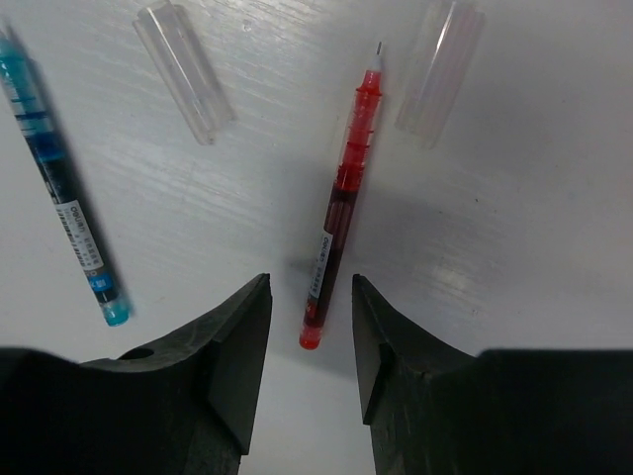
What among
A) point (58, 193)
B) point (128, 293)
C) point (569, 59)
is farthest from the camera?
point (128, 293)

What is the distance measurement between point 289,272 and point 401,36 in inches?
3.80

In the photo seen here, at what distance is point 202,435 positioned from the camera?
0.232 feet

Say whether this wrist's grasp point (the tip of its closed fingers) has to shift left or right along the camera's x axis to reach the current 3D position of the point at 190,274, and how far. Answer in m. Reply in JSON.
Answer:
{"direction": "left", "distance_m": 0.052}

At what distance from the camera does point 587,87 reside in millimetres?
124

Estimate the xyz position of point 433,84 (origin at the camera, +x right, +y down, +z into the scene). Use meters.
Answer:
(0.036, -0.049, 0.127)

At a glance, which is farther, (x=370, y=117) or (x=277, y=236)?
(x=277, y=236)

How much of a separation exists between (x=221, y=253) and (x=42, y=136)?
0.076 metres

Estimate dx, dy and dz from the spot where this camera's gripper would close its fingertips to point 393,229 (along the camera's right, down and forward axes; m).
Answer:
(0.032, -0.021, 0.001)

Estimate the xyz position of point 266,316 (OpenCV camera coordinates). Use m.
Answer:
(-0.021, 0.029, 0.139)

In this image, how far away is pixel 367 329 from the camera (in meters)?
0.099

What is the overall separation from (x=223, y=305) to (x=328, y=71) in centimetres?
8.1

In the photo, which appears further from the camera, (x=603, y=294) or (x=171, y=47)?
(x=603, y=294)

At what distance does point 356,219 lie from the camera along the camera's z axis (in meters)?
0.149

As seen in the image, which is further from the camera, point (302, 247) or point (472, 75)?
point (302, 247)

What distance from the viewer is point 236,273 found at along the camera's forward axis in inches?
6.46

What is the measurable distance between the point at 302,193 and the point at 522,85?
3.27 inches

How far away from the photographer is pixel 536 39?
0.392 ft

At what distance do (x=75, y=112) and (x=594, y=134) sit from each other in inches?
7.16

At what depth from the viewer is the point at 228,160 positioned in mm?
143

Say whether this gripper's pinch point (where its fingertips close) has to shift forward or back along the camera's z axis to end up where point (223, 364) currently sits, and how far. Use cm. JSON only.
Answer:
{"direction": "back", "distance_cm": 6.8}

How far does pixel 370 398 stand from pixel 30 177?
15.2 cm

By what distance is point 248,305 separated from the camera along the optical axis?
0.109 meters

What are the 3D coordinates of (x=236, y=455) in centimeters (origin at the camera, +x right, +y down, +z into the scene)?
(-2.2, 5.6, 9.7)

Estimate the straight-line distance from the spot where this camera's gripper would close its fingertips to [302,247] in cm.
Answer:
1.6

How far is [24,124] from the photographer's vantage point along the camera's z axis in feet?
0.440

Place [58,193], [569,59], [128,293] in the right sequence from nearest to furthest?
[569,59], [58,193], [128,293]
